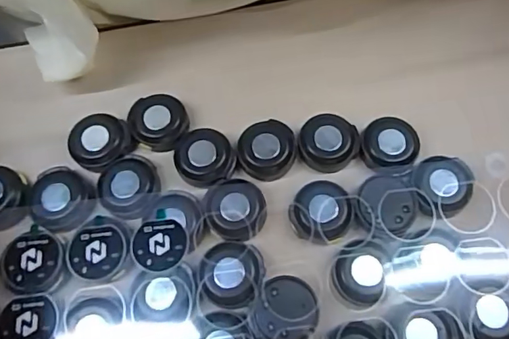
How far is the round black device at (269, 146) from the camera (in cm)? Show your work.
Opposite edges: (268, 120), (267, 181)
Actual span ≈ 3.1 cm
Apparent span = √((268 - 267)² + (181 - 120)²) = 61 px
Focal length ≈ 500 px
Distance = focal length × actual span / apparent span = 500 × 3.1 / 61 = 25.4 cm
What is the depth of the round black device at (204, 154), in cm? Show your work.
Opposite edges: (173, 158), (235, 158)
Actual span ≈ 3.1 cm
Apparent span = 235 - 173 = 62 px
Distance = focal length × actual span / apparent span = 500 × 3.1 / 62 = 25.0 cm
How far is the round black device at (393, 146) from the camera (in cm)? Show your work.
Opposite edges: (360, 143), (420, 143)
Actual span ≈ 3.0 cm
Apparent span = 420 - 360 = 60 px
Distance = focal length × actual span / apparent span = 500 × 3.0 / 60 = 25.0 cm
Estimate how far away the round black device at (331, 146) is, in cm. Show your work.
Opposite edges: (298, 143), (358, 143)
Actual span ≈ 3.1 cm
Apparent span = 358 - 298 = 60 px
Distance = focal length × actual span / apparent span = 500 × 3.1 / 60 = 25.8 cm
